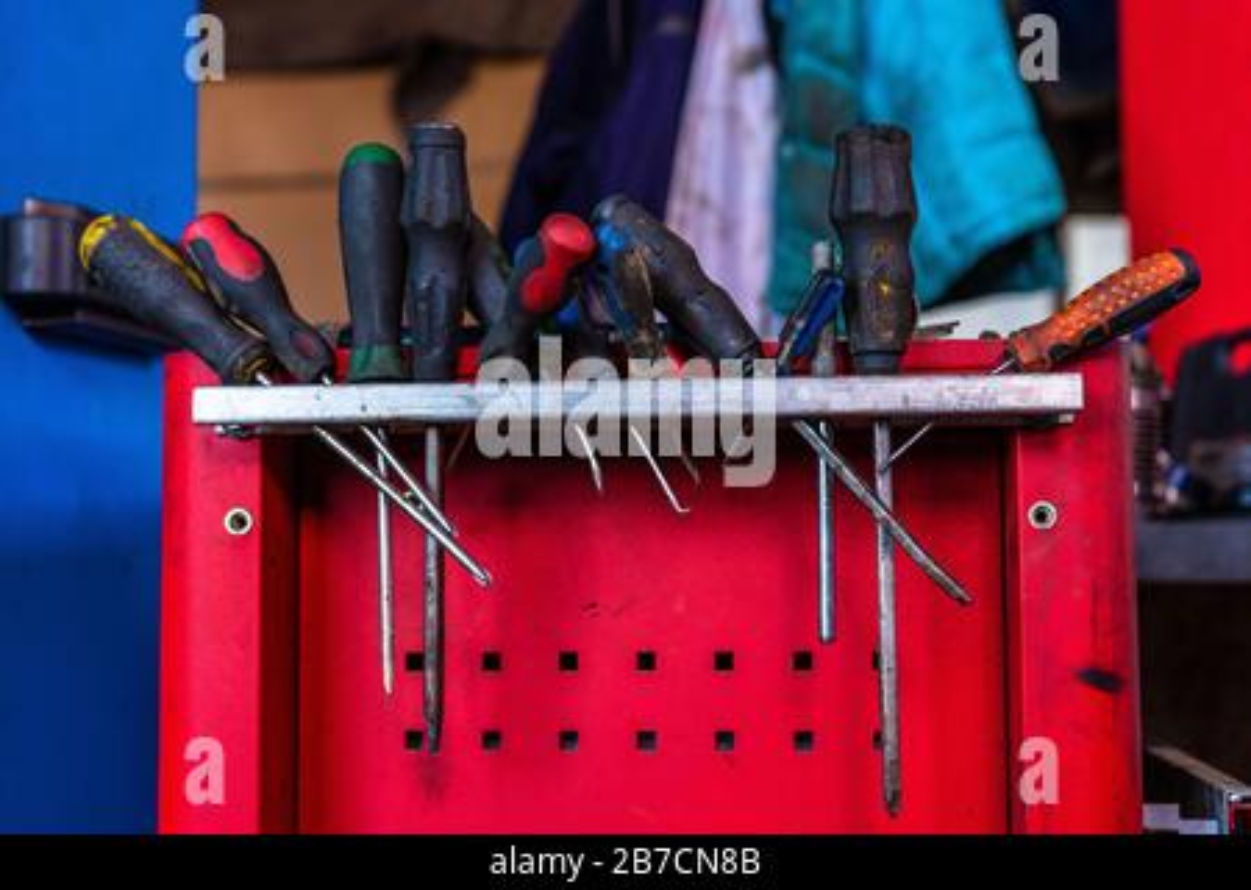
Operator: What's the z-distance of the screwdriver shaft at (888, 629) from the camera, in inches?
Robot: 38.8 in
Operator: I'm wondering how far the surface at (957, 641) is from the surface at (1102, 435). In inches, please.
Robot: 5.0 in
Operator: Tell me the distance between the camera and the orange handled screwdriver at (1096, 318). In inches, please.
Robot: 39.4 in
